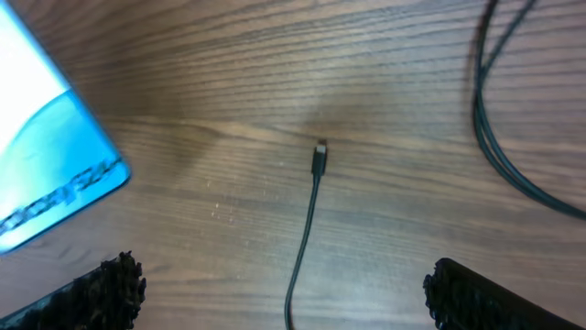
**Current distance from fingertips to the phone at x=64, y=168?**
About 135 mm.

